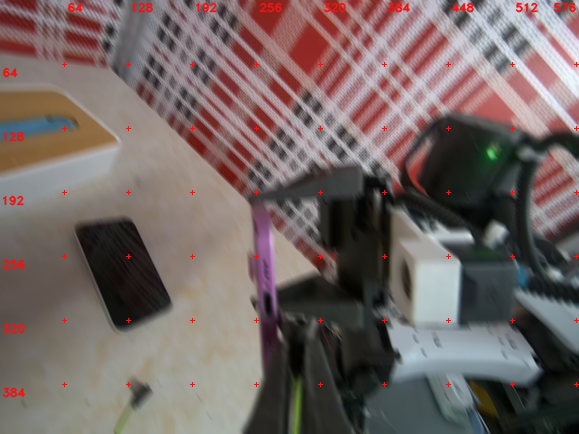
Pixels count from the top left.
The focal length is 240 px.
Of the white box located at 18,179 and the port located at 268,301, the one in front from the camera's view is the port.
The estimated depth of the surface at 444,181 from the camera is 20.0 centimetres.
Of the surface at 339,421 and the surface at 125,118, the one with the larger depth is the surface at 125,118.
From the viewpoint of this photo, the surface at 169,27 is 59.2 centimetres away.
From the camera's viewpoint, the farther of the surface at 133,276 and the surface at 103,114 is the surface at 103,114.
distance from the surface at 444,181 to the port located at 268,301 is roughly 18.0 centimetres
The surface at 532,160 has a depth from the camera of 18.2 centimetres.
